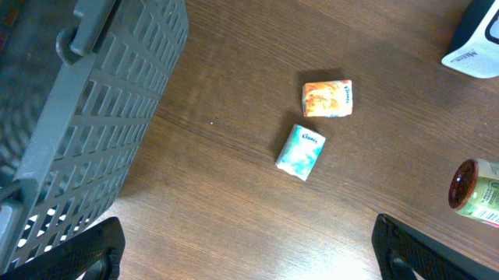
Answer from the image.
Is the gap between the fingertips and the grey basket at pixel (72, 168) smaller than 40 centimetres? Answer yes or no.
Yes.
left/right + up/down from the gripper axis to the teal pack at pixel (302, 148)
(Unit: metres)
Right by 0.080 metres, then down by 0.112 metres.
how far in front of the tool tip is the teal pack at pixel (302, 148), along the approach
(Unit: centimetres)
27.6 centimetres.
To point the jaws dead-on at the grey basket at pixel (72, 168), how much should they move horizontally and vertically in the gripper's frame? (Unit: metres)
Left by 0.151 metres, then down by 0.042 metres.
